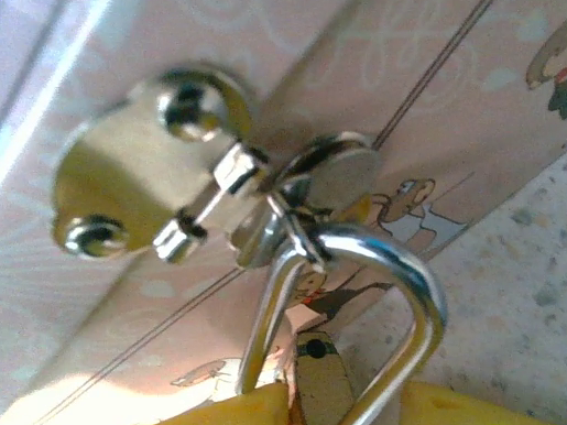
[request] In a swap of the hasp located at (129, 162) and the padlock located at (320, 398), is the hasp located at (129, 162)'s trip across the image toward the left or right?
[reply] right
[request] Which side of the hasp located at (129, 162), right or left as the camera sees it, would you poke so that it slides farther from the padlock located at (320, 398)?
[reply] right
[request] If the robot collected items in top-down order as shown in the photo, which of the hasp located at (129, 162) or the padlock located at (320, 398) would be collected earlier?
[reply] the hasp
